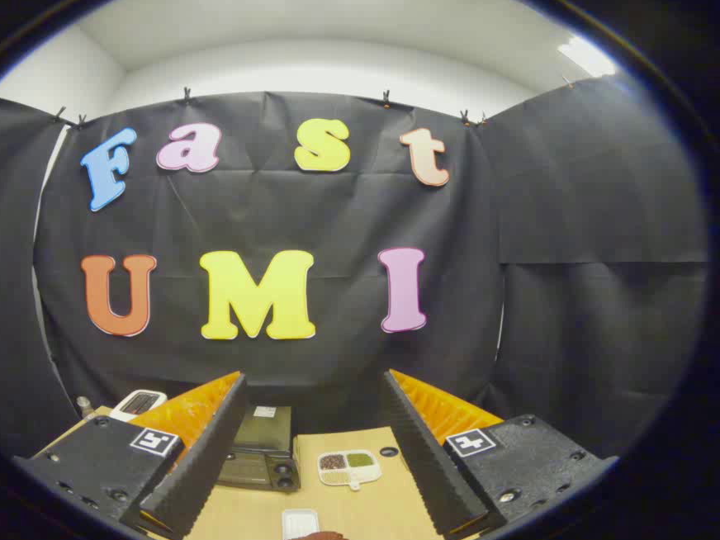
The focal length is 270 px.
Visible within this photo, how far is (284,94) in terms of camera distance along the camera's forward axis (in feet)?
2.538

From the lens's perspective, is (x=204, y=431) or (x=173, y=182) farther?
(x=173, y=182)

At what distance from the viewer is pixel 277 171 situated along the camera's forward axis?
788 mm

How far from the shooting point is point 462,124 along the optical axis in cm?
95.6

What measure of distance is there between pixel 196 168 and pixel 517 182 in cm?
114.9

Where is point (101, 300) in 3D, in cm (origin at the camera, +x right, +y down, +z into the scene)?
(-86.0, 11.7, 56.4)

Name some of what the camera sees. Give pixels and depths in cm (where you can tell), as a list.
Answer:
- black toaster oven (262, 458): 35.1 cm
- white divided dish (349, 467): 50.9 cm
- wooden table (245, 515)
- white appliance (138, 404): 45.8 cm
- small white tray (299, 521)

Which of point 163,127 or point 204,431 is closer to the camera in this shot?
point 204,431

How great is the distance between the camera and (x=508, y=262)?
0.893 meters

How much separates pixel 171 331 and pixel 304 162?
0.771 meters

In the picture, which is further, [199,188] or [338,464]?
[199,188]

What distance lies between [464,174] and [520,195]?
24.3 cm

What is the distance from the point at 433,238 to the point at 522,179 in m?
0.459

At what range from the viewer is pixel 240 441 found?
39.6 cm

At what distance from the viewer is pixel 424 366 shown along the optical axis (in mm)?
864

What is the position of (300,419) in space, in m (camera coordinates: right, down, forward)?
(-0.179, 0.573, 0.739)

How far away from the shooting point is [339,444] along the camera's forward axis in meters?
0.637

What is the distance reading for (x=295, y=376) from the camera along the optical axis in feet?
2.464
